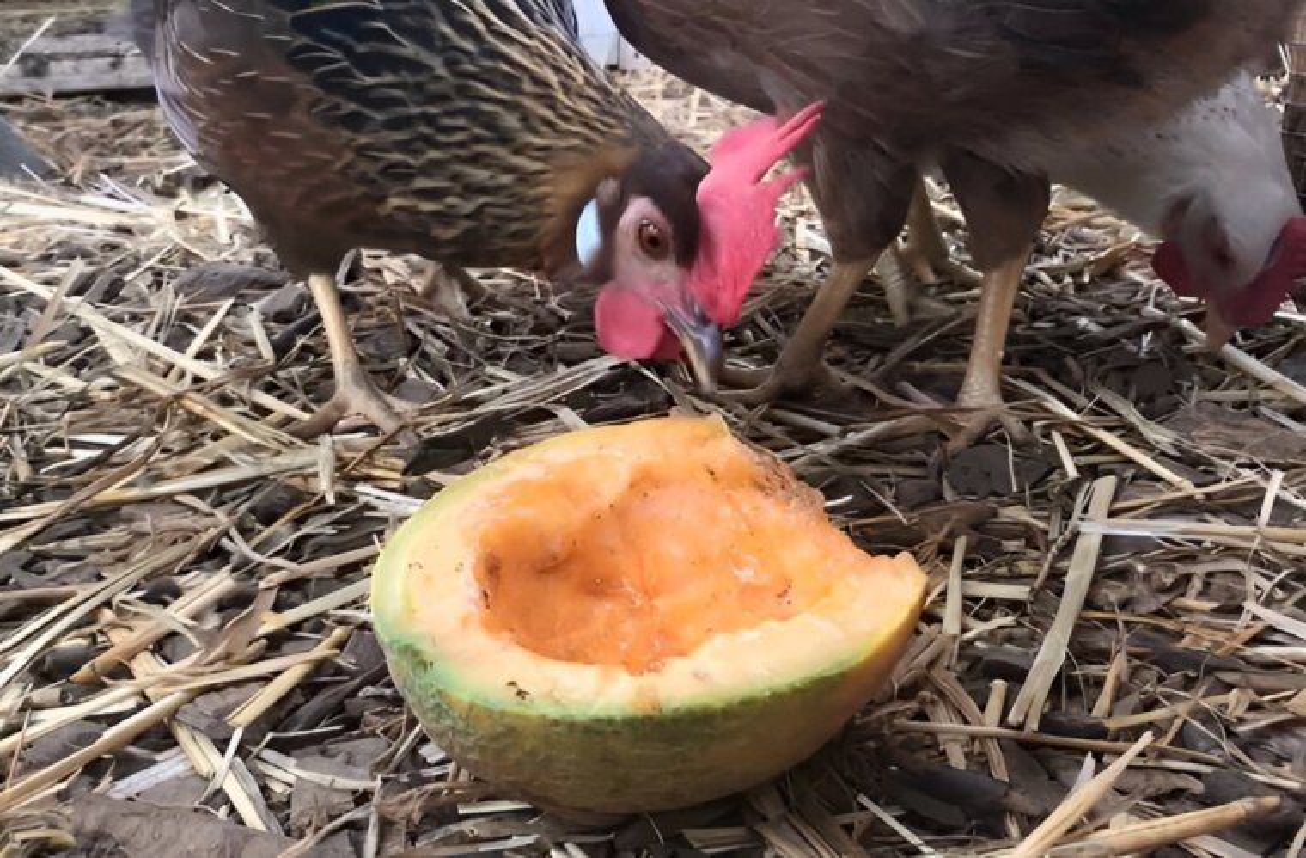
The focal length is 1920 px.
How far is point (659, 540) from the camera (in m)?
0.531
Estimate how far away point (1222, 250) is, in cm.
71.2
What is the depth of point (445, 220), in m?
0.656
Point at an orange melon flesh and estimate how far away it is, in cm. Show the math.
Location: (636, 619)
Edges: (373, 619), (920, 609)
Size in the image = √((920 - 373)² + (619 - 609)²) = 547 px
Real size ≈ 14.0 cm
Distance from the camera = focal length · real size / size in the image = 1920 · 14.0 / 547 = 49.1 cm
